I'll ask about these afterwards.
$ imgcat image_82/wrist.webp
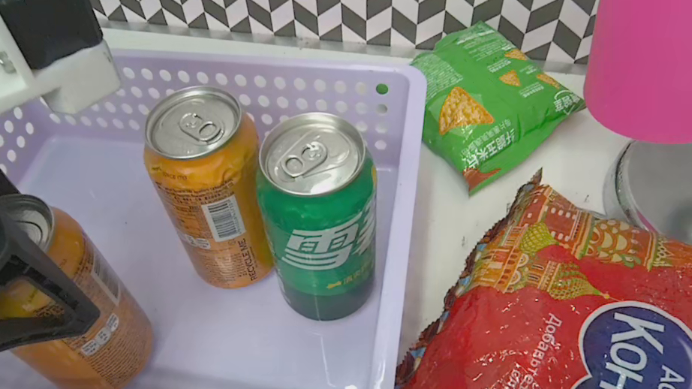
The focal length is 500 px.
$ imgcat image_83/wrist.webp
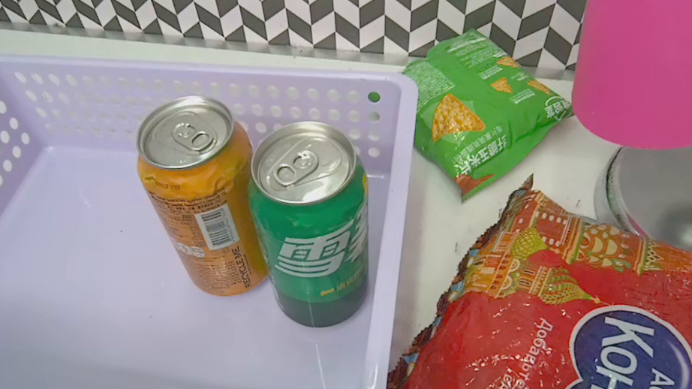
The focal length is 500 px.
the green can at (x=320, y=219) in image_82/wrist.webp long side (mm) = 122
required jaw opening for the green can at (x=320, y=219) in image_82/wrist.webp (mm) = 62
